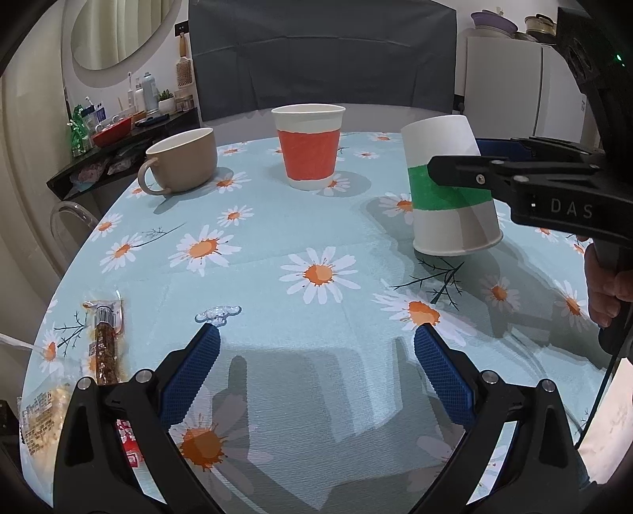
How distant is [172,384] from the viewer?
6.4 centimetres

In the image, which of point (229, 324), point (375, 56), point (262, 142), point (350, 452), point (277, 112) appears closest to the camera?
point (350, 452)

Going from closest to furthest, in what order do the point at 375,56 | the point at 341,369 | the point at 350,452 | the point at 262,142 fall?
the point at 350,452 → the point at 341,369 → the point at 262,142 → the point at 375,56

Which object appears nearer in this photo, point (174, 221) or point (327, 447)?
point (327, 447)

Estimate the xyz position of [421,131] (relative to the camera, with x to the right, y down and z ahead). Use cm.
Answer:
(6.7, -8.1, 13.0)

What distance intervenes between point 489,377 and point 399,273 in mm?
112

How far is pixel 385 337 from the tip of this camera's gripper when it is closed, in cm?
4.2

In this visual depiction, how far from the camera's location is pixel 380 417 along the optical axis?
0.10 m

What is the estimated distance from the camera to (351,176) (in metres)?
0.30

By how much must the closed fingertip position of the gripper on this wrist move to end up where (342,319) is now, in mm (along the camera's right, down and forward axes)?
(16, 2, 12)

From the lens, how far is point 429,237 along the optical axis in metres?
0.15

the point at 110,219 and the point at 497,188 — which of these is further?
the point at 110,219

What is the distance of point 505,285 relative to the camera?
15.4 centimetres

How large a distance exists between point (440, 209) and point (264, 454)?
0.17m

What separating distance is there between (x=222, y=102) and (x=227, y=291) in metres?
0.95

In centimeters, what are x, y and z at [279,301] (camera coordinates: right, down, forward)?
(-2.4, 2.8, 15.4)

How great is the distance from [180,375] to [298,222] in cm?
17.0

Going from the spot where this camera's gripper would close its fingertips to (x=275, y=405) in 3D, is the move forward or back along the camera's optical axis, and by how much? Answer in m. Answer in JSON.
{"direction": "back", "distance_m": 0.026}

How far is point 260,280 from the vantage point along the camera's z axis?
0.17 metres

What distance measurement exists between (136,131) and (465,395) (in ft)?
3.20

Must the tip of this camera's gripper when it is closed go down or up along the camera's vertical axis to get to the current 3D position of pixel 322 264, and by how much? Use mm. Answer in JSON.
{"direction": "up", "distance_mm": 30}

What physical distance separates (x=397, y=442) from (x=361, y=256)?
13.3 centimetres

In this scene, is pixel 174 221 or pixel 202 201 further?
pixel 202 201

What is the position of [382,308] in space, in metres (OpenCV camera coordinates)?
(0.042, 0.032, 0.148)

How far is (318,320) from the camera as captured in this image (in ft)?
0.47

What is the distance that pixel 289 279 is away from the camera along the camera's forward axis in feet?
0.55

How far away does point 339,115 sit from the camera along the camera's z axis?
21.7cm
